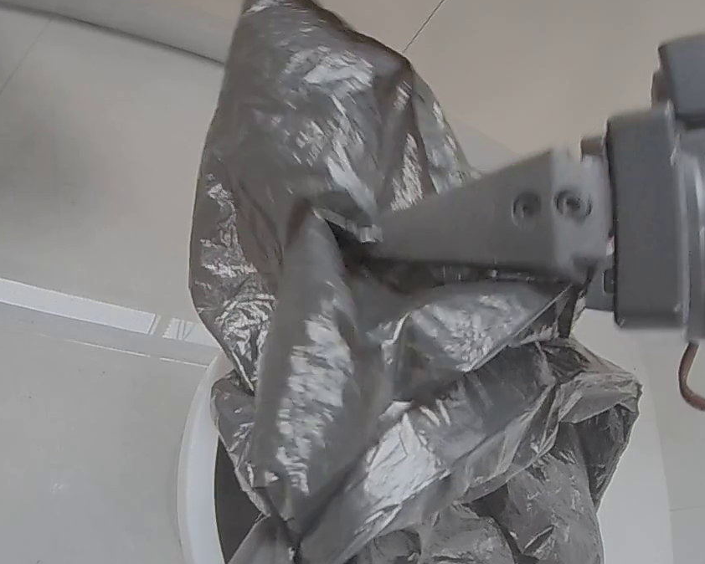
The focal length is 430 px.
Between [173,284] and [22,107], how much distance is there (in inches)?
11.73

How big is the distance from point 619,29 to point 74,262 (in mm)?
739

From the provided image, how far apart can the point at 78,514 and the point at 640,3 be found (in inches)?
33.57

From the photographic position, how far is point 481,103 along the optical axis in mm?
640

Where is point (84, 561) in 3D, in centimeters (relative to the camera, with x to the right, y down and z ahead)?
(-21.3, 23.1, 26.9)

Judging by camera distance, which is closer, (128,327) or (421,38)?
(128,327)

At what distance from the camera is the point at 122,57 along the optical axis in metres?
0.512

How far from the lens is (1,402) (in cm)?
28.5

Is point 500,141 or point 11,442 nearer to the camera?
point 11,442

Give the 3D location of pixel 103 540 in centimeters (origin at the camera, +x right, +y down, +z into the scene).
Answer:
(-20.2, 21.7, 28.5)

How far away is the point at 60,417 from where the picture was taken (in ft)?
1.015

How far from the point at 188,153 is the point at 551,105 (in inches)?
21.65

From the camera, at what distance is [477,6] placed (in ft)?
1.623

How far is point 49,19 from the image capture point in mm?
474

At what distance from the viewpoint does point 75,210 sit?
39.4 centimetres

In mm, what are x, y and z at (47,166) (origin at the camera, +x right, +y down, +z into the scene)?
(-331, -132, 394)

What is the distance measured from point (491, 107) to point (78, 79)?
599 mm

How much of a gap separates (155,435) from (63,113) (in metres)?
0.396

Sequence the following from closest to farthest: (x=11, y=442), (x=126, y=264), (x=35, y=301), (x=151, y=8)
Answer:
(x=11, y=442)
(x=35, y=301)
(x=126, y=264)
(x=151, y=8)

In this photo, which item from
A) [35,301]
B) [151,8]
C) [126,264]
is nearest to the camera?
[35,301]

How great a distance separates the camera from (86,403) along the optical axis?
12.85 inches

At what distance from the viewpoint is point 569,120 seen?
0.666 metres

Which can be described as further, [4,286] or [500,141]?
[500,141]
